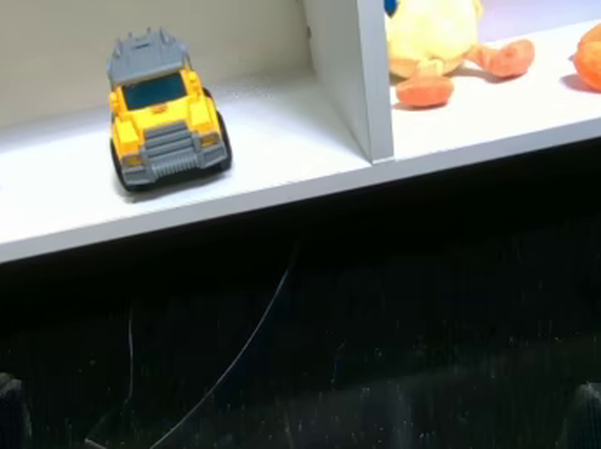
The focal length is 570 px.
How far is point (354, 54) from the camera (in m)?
0.29
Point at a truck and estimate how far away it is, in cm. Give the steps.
Pixel: (171, 141)
Opposite edges: (142, 35), (176, 174)
Size in the image = sqrt((176 - 142)^2 + (174 - 35)^2) = 143 px
True size: about 7.8 cm
Distance = focal length * true size / size in the image = 570 * 7.8 / 143 = 31.1 cm
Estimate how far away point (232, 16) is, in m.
0.43
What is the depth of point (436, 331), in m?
0.32
